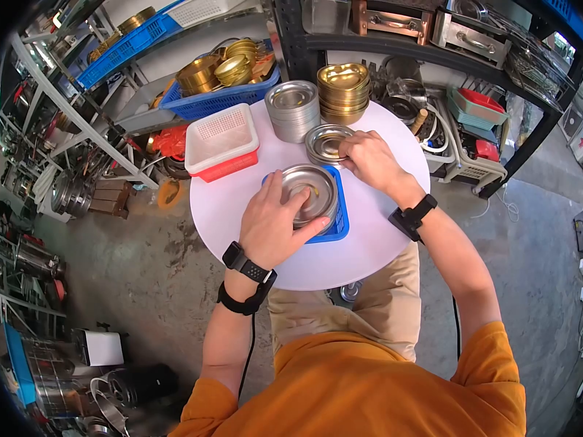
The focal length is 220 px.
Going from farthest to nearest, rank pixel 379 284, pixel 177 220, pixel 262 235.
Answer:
pixel 177 220
pixel 379 284
pixel 262 235

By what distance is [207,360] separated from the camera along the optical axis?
1.004 ft

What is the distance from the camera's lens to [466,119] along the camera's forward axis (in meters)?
0.731

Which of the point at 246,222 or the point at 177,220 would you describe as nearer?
the point at 246,222

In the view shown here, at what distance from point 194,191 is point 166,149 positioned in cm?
101.8

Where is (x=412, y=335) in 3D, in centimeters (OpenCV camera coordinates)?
(29.5, 29.3, 43.9)

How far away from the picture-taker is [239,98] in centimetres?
76.9

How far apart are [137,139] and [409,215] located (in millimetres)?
1665

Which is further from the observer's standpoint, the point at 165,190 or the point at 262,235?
the point at 165,190

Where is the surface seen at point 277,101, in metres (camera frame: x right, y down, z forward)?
(-0.035, -0.260, 0.449)

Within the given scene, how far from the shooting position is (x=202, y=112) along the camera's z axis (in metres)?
0.846

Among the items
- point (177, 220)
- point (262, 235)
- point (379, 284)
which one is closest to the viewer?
point (262, 235)

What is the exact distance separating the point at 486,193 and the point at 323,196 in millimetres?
1346

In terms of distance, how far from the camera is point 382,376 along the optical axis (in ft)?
0.794

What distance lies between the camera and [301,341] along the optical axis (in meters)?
0.505

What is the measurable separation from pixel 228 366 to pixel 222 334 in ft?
0.213

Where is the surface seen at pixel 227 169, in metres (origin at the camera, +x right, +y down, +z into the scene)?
(-0.148, -0.112, 0.491)

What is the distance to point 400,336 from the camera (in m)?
0.439

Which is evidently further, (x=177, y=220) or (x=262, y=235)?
(x=177, y=220)

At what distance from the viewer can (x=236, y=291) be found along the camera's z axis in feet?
0.954

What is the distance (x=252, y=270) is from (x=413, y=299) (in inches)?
16.51

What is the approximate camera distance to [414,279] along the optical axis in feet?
1.680

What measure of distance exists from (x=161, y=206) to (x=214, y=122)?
1.187 m
